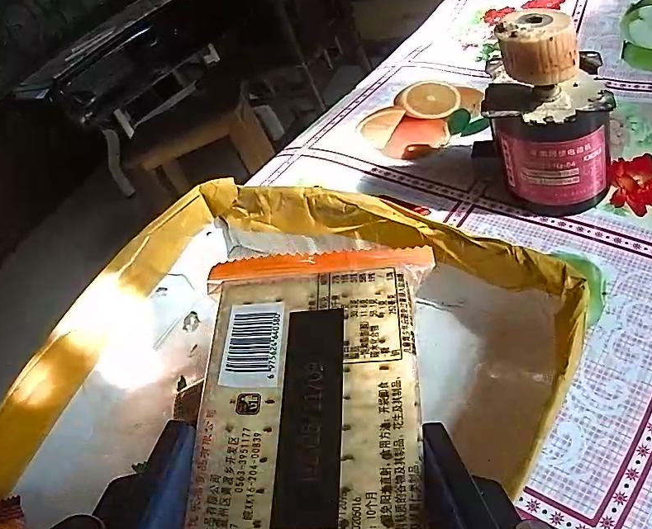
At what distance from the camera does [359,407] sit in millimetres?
115

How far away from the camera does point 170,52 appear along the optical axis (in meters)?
1.474

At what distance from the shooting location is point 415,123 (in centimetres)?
31.3

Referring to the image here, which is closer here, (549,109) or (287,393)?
(287,393)

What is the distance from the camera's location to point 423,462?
0.104m

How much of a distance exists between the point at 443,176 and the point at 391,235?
8.5cm

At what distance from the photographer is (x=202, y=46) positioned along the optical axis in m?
1.545

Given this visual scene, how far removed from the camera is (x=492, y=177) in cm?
25.0

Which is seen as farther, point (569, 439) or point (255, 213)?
point (255, 213)

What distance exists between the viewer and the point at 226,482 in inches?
4.17

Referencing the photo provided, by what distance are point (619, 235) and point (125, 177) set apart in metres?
2.284

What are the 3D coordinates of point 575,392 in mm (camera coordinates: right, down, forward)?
(90, 44, 162)

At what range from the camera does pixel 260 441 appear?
112 millimetres

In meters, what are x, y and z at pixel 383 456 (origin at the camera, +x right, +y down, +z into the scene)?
(0.013, 0.042, 0.106)

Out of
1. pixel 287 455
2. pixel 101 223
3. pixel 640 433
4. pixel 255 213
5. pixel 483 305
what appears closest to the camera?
pixel 287 455

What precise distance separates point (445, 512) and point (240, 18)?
5.776 ft

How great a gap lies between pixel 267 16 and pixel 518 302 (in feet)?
4.505

